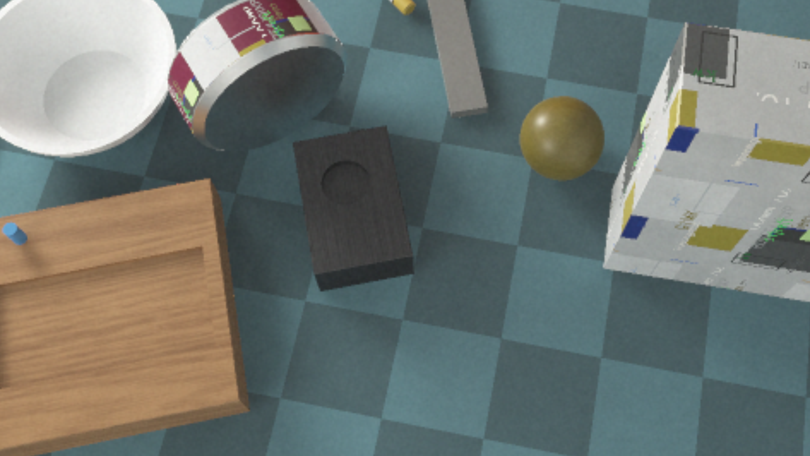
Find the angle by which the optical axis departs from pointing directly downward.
Roughly 21 degrees.
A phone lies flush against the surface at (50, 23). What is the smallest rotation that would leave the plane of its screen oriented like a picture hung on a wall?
Roughly 32 degrees.
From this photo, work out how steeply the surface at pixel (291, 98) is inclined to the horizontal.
Roughly 90 degrees.
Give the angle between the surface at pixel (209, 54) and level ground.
Roughly 27 degrees.
